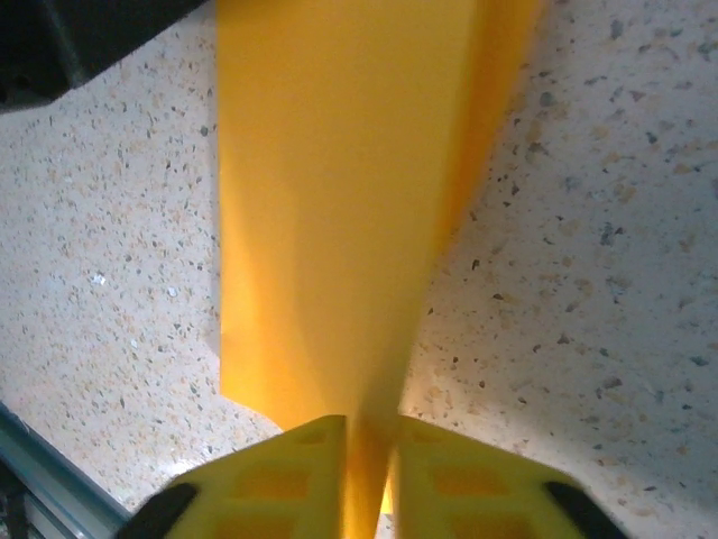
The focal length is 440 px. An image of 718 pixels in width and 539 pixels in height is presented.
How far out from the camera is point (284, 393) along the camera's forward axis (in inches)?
5.63

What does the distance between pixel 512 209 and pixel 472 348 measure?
3.5cm

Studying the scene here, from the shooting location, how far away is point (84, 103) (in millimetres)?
179

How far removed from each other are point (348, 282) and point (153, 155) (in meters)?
0.095

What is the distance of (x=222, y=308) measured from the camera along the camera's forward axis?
15.4 centimetres

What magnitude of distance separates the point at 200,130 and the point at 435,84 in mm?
85

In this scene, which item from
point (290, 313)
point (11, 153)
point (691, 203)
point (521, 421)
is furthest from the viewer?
point (11, 153)

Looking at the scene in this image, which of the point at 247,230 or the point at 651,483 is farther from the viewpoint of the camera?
the point at 247,230

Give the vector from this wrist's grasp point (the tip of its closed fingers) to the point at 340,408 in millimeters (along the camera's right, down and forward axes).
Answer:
(-7, 5, 37)

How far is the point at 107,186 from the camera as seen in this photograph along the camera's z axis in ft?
0.592

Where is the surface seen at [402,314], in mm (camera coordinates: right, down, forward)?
(11, 11, 114)

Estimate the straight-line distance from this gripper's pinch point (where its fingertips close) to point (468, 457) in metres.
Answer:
0.028

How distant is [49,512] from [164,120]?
0.287 m

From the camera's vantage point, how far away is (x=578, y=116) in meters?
0.086

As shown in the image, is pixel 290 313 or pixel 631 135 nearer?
pixel 631 135

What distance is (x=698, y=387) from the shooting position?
0.084 meters

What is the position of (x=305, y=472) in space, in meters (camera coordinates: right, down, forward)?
(-0.009, 0.031, 0.069)

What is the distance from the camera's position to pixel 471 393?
0.109 metres

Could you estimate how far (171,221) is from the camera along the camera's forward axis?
6.36 inches

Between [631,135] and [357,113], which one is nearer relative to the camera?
[631,135]

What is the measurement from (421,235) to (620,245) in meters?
0.042

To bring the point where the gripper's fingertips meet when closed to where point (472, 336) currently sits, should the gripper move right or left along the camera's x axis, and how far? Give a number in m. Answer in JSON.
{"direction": "right", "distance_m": 0.026}

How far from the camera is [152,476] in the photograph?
203 millimetres

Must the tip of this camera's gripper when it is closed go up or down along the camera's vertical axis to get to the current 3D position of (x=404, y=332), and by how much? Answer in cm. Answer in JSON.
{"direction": "up", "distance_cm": 1.9}

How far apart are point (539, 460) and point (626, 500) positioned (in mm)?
18

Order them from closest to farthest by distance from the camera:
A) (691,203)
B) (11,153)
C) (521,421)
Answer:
(691,203)
(521,421)
(11,153)

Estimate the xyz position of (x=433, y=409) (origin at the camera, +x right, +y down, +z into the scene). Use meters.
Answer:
(0.019, 0.036, 0.116)
